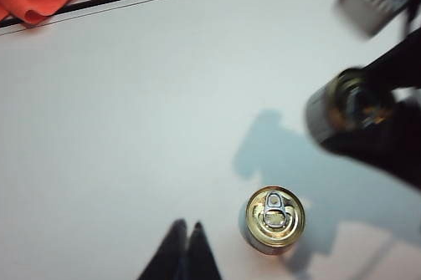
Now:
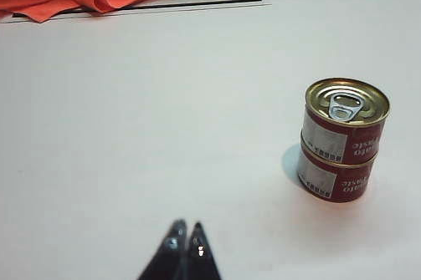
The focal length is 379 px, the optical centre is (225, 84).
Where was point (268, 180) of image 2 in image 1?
[220, 240]
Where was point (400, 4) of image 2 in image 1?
out of view
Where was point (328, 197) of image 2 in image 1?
[267, 254]
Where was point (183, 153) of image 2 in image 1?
[149, 219]
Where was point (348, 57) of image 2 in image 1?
[287, 67]
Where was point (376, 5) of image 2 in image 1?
out of view
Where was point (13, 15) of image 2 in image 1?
out of view
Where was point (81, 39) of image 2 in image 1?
[24, 71]
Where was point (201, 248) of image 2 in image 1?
on the gripper
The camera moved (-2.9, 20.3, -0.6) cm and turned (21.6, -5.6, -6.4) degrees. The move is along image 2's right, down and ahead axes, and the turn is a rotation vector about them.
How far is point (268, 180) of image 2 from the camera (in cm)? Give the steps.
Same point in image 1: (220, 240)
Lens distortion: small
Corrected for the turn = (220, 240) rotated by (-21.6, 5.6, 6.4) degrees = (229, 450)
Parallax in y = 450 - 180 = 270 px
Pixels from centre = 450 - 84 = 366 px
Depth = (focal length · move down - pixels from centre · move ahead) / parallax = (379 · 20.3 - 366 · (-0.6)) / 270 = (7693.7 - (-219.6)) / 270 = 7913.3 / 270 = 29.3 cm
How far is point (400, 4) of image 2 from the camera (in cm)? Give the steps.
Same point in image 1: out of view, so can't triangulate
Estimated depth ≈ 60.0 cm
